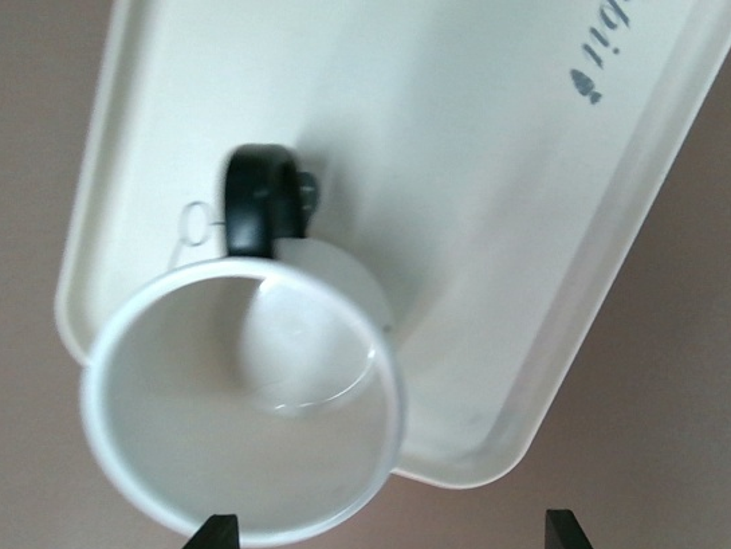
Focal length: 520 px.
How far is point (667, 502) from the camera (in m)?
0.28
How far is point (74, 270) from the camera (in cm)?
22.4
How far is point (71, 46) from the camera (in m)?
0.20
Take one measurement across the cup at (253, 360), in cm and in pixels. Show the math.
True size ≈ 9.1 cm
Endpoints: (150, 283), (393, 465)
Size in pixels = √((393 - 150)² + (465 - 283)²) = 304 px
